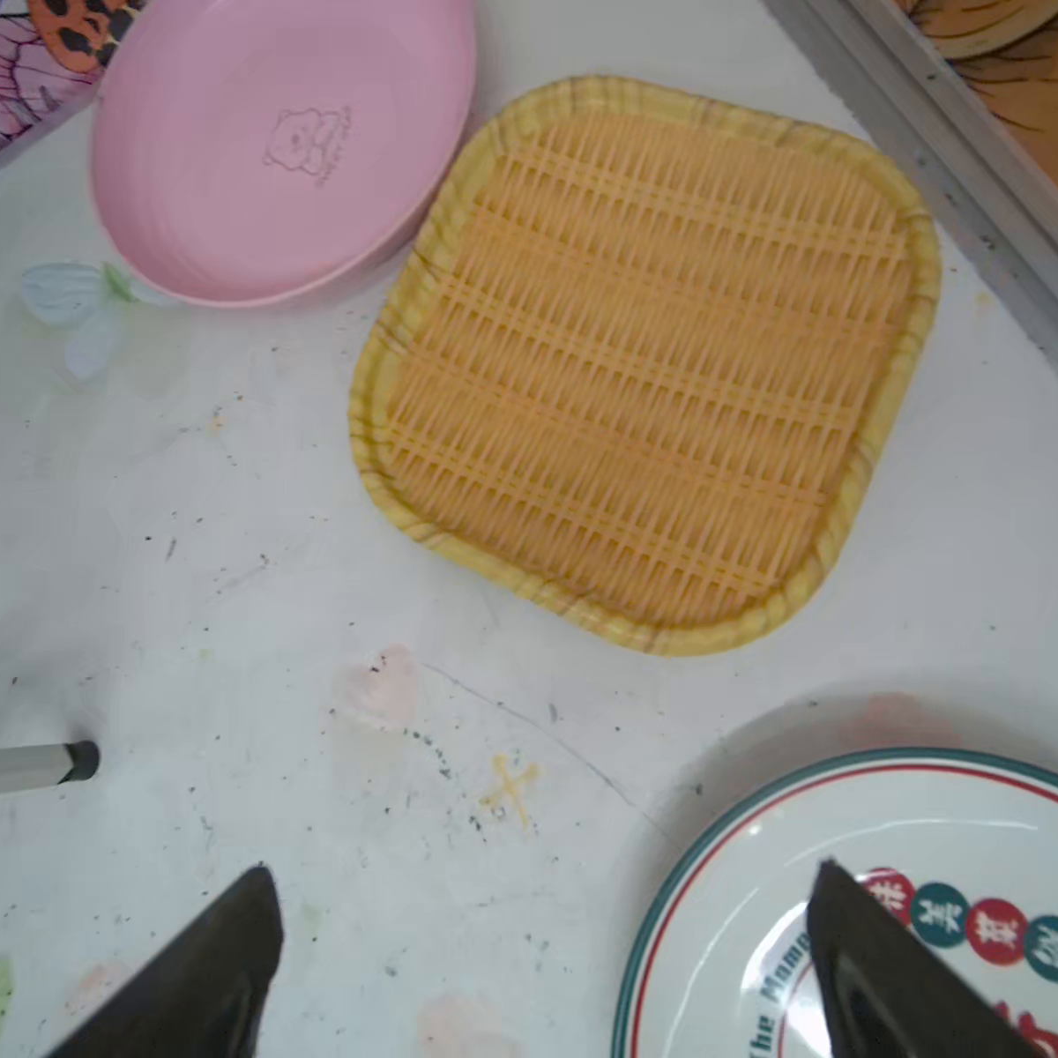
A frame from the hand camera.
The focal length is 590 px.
**Give me the depth of the yellow woven plate near (x=647, y=367). In centimetres, please. Return JSON.**
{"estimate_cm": 22.9}

**What is the depth value of the pink plate near (x=279, y=155), in centimetres? Return JSON.**
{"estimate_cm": 29.9}

**Would a 8 cm slot accommodate the yellow woven plate near (x=647, y=367) widthwise? Return JSON.**
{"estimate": false}

